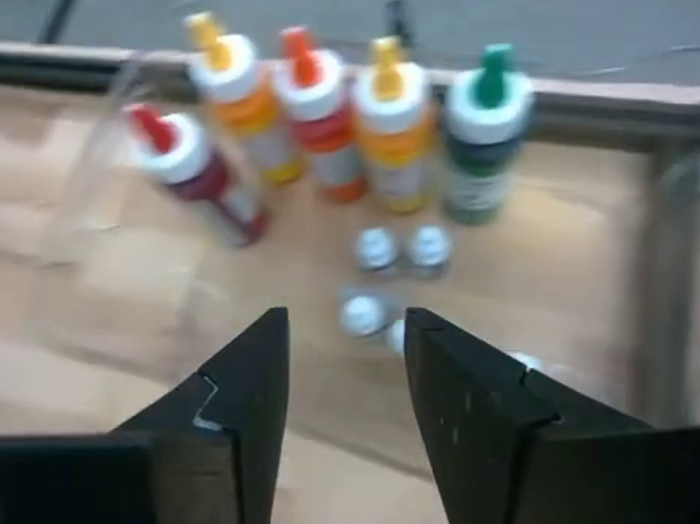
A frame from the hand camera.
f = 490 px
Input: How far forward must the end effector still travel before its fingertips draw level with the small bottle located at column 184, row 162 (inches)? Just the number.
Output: 4.7
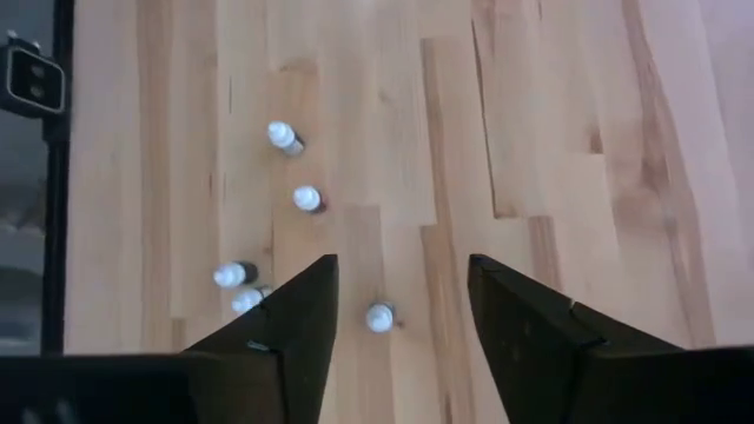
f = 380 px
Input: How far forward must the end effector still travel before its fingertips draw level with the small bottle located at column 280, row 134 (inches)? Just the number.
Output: 7.3
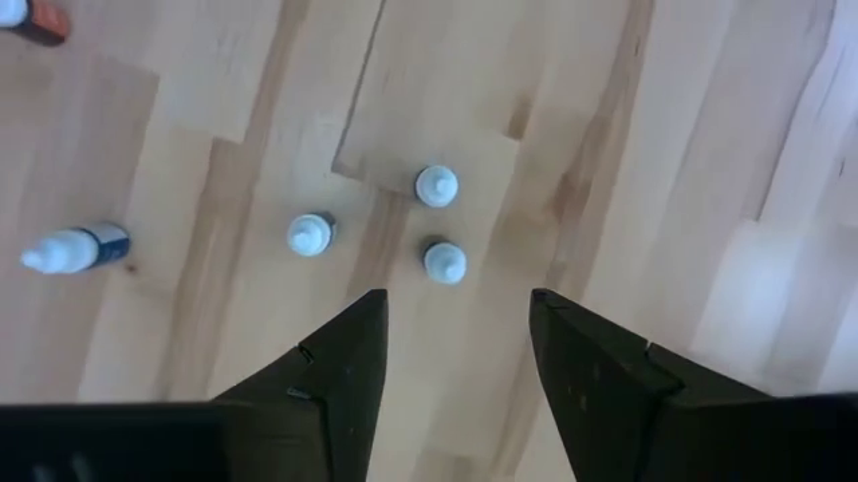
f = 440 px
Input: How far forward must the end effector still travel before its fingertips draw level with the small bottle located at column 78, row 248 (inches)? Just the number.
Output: 2.6
